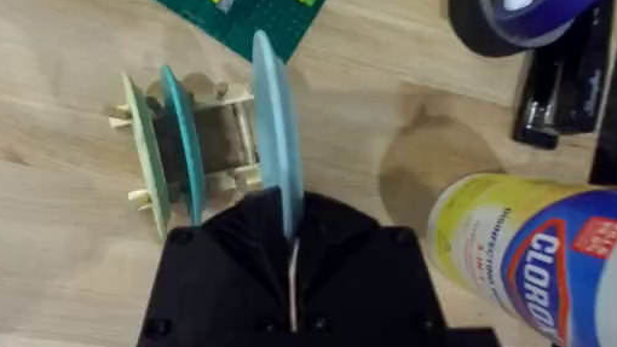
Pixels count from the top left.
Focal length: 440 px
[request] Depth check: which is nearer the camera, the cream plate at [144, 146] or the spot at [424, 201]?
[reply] Of the cream plate at [144, 146] and the spot at [424, 201], the lower depth value goes to the cream plate at [144, 146].
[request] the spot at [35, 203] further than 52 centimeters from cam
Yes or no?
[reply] No.
